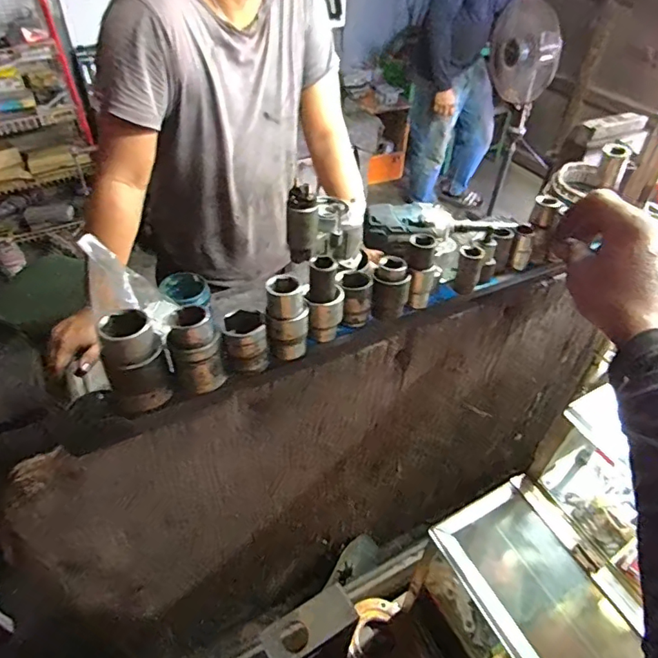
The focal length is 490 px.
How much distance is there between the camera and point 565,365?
643mm

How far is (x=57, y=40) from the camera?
2.27m

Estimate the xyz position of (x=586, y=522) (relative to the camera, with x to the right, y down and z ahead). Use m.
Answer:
(0.249, 0.187, 0.476)

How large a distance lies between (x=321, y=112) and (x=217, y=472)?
88.8cm

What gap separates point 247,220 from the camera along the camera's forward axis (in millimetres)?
1109

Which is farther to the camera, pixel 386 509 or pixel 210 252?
pixel 210 252

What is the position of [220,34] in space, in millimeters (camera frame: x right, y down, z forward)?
(-195, -529, 887)

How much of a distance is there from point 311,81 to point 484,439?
82.6cm

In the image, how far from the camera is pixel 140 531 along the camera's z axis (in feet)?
1.33

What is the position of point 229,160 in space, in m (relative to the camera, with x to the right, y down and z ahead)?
(-0.203, -0.344, 1.007)

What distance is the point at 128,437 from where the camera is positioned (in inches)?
13.37

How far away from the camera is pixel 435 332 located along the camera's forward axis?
444 mm

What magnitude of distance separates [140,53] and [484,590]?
2.942 feet

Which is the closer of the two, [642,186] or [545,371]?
[642,186]

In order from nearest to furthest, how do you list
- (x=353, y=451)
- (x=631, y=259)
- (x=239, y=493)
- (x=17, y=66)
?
(x=631, y=259)
(x=239, y=493)
(x=353, y=451)
(x=17, y=66)

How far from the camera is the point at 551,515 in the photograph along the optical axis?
478mm

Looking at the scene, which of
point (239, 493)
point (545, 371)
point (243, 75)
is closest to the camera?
point (239, 493)

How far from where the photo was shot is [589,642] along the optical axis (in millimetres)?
468

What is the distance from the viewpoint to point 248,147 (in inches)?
40.14

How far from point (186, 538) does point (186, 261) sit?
2.811 feet

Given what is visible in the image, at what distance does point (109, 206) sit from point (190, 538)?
684 millimetres

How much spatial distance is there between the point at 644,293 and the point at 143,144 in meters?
0.84

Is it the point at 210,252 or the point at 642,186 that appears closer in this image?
the point at 642,186
